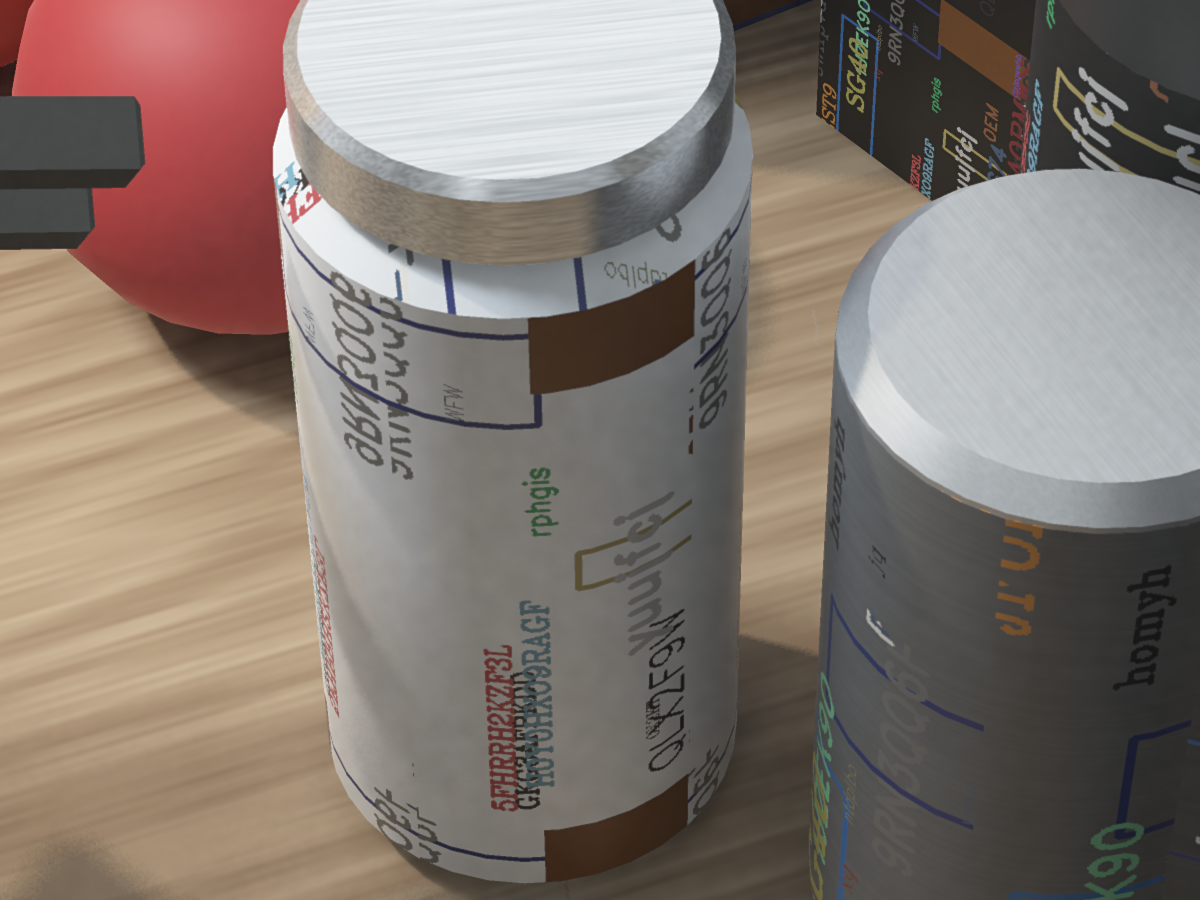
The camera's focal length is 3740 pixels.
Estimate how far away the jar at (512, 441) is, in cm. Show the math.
Actual span ≈ 6.3 cm
Edge pixels: (300, 441), (744, 441)
Span in the image = 744 - 300 = 444 px
Depth = focal length · actual span / span in the image = 3740 · 6.3 / 444 = 53.1 cm
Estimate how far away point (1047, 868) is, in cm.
51.8
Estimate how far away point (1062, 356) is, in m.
0.482
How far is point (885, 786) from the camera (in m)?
0.522
